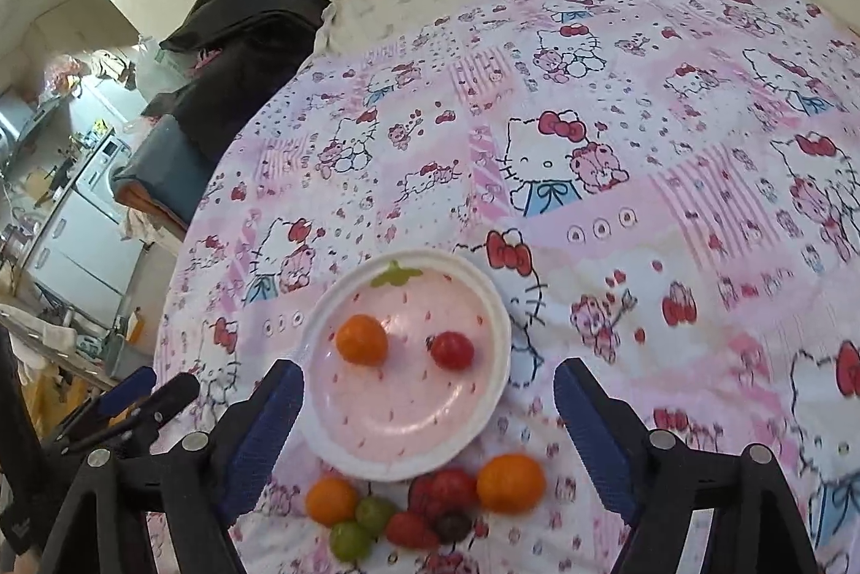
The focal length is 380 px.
the cherry tomato at (451, 349) - width - 1.3 inches
the washing machine z distance from camera - 81.2 inches
3D distance between the cherry tomato at (451, 349) and the washing machine at (114, 153) - 123.8 inches
